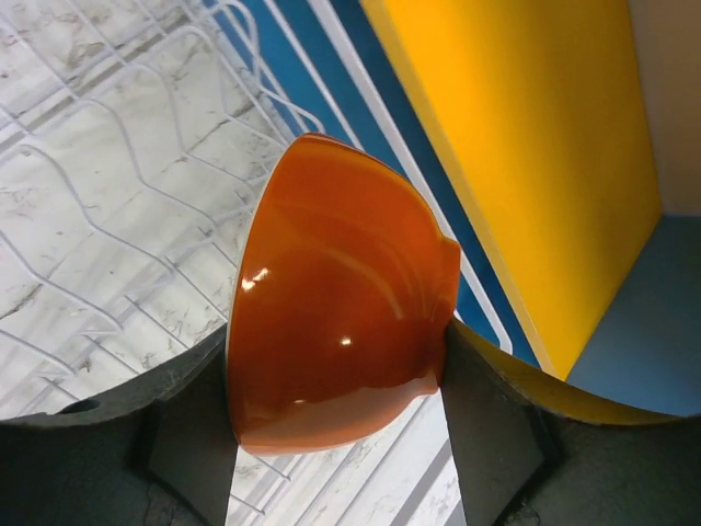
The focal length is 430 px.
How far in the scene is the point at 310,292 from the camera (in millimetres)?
112

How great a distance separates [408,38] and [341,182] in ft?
0.343

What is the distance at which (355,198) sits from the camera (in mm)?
123

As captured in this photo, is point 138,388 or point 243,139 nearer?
point 138,388

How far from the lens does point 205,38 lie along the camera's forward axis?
0.272m

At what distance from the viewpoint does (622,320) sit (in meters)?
0.346

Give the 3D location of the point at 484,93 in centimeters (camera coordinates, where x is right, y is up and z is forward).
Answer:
(7.1, 8.9, 22.4)

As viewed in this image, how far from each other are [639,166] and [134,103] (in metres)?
0.380

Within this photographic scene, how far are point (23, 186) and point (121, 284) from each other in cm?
7.4

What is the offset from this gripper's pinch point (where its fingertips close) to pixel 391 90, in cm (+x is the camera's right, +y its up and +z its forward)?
(2.4, 11.0, 7.1)

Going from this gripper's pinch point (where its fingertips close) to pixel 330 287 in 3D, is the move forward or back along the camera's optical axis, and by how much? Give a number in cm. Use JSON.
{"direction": "back", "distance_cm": 3.6}

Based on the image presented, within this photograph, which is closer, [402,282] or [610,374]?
[402,282]

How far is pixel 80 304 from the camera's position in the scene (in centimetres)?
25.6

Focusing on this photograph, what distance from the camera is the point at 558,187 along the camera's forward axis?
0.280 metres

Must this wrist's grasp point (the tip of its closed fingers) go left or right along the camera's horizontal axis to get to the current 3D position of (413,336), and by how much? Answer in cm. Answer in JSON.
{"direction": "right", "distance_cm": 2.1}

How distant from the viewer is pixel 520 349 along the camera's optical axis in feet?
1.159

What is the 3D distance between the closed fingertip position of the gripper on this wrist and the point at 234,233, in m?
0.181

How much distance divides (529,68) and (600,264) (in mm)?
175

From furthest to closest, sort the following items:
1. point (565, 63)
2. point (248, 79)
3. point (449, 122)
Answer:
point (248, 79) > point (565, 63) > point (449, 122)

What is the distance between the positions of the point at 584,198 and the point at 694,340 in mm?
131

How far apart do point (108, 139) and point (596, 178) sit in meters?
0.327

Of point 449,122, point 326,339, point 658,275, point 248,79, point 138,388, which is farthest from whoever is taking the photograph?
point 658,275

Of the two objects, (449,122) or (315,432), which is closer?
(315,432)

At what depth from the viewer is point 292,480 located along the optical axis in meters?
0.376

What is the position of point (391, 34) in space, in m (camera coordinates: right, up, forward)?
(0.019, 0.101, 0.188)

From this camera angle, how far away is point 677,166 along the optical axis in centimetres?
35.8

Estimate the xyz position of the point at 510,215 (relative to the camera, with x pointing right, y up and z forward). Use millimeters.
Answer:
(97, 29, 255)
